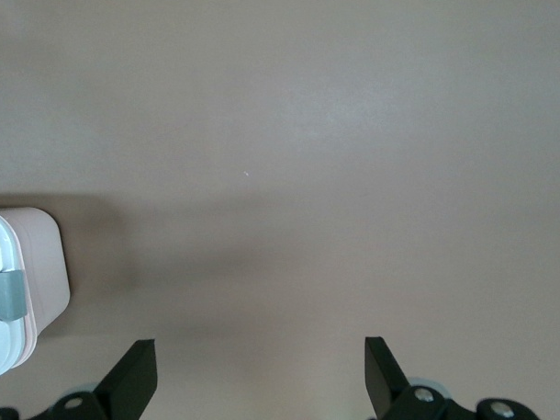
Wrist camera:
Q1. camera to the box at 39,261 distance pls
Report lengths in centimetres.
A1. 52.7

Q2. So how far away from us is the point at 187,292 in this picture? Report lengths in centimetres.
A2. 62.9

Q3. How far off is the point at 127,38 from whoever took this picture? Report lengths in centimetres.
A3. 56.3

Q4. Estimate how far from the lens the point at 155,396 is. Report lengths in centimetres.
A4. 66.2

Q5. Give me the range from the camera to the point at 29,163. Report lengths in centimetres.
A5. 59.5

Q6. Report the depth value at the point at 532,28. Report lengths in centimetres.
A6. 55.1

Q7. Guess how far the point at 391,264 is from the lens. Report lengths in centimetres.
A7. 61.5

